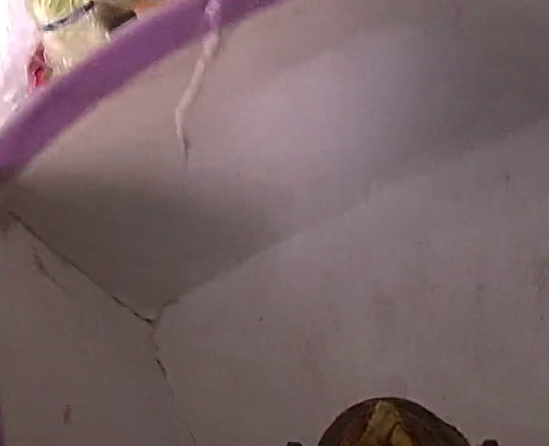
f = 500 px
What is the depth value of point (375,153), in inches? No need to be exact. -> 8 in
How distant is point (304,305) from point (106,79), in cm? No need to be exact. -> 12 cm
